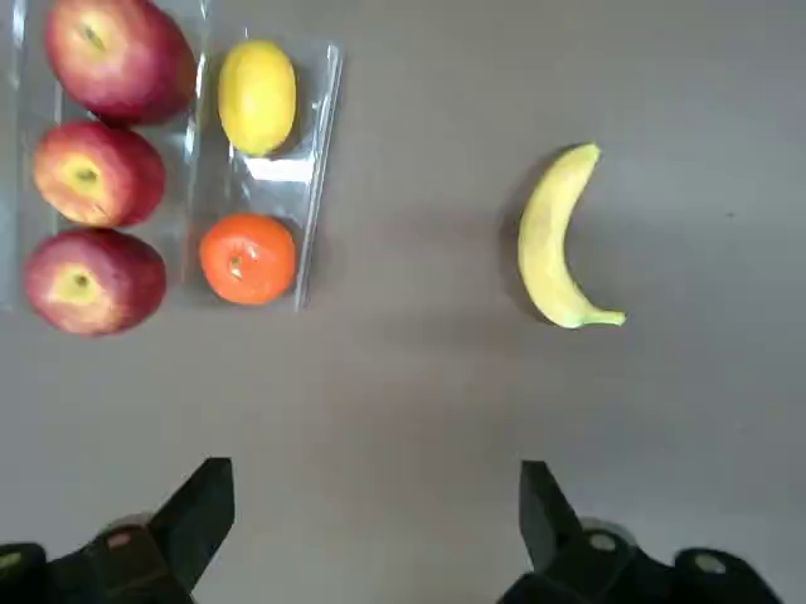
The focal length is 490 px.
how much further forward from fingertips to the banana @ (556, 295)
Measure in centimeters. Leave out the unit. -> 30.6
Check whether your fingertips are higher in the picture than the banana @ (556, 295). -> no
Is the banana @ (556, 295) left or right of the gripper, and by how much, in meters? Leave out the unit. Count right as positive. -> 0.143
